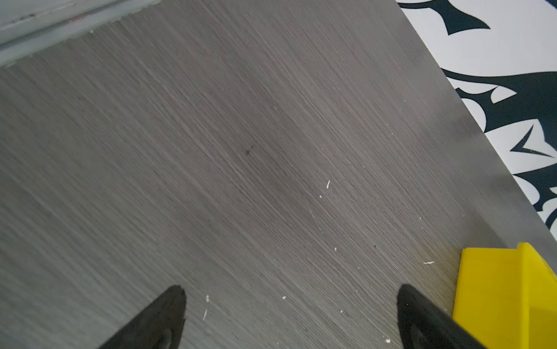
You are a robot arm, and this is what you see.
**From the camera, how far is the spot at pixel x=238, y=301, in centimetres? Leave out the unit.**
18.5

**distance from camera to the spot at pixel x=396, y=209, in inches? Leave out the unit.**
11.5

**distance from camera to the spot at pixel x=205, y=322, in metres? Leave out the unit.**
0.171

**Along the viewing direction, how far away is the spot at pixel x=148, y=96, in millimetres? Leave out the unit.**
195

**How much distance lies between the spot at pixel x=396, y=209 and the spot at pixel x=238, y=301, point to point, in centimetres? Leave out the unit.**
22.8

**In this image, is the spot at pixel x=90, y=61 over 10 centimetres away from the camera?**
yes

